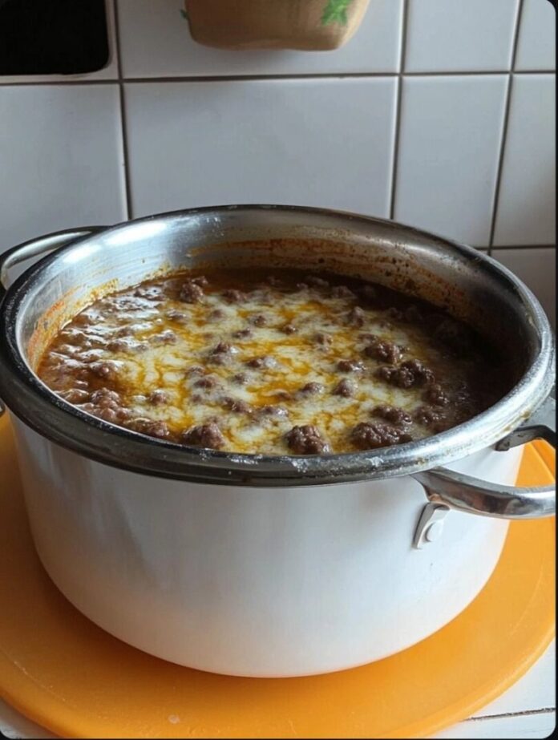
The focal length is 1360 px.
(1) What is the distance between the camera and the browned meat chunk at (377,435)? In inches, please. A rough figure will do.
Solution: Estimated at 23 inches.
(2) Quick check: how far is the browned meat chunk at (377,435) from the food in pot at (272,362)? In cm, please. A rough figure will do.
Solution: Somewhere around 8 centimeters.
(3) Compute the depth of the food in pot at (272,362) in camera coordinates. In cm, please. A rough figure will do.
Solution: 63 centimeters from the camera.
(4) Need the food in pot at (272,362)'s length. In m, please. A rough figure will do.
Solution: I'd guess 0.22 meters.
